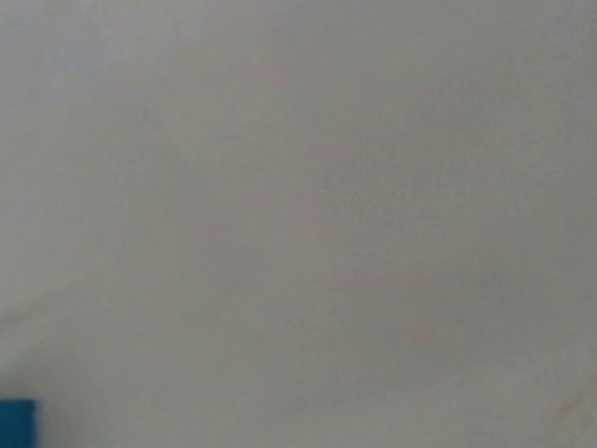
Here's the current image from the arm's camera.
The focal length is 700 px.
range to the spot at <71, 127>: 29.2 cm.
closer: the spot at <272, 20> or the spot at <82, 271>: The spot at <82, 271>.
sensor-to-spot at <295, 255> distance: 24.1 cm.
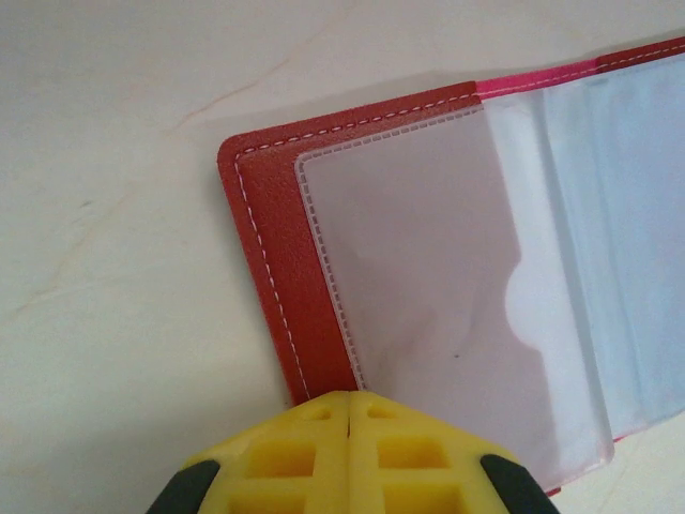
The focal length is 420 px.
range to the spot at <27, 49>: 7.4 cm.
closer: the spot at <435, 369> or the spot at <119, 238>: The spot at <119, 238>.
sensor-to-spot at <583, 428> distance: 11.9 cm.
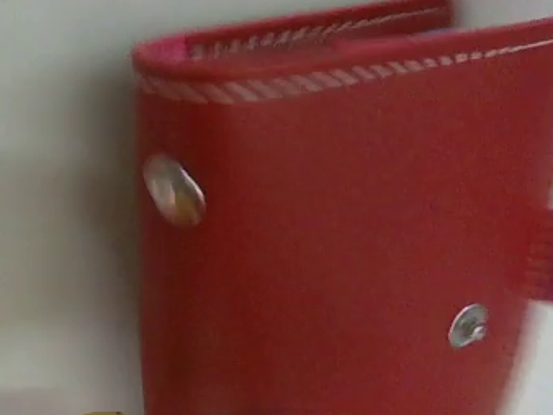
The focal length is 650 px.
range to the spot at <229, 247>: 9.0 cm.
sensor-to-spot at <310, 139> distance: 8.9 cm.
